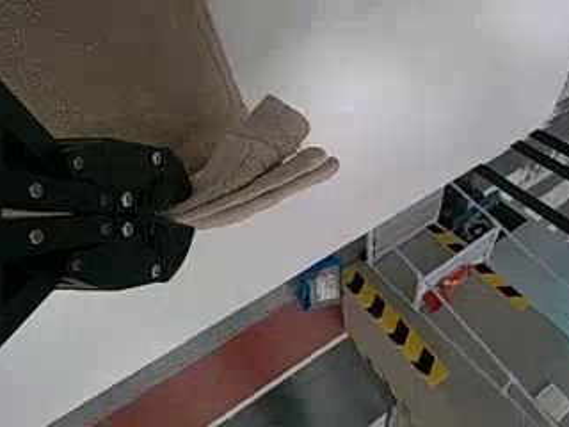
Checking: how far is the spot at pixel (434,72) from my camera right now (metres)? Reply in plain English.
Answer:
The z-distance from the camera to the spot at pixel (434,72) is 0.422 m.
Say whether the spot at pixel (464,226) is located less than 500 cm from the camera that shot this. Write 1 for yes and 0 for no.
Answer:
1
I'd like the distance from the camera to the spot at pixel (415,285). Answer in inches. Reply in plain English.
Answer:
The camera sees the spot at pixel (415,285) at a depth of 82.9 in.
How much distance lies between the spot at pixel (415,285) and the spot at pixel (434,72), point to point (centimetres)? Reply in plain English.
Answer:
A straight line from the spot at pixel (415,285) to the spot at pixel (434,72) would be 186.3 cm long.
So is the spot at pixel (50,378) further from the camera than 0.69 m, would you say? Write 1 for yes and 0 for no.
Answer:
0
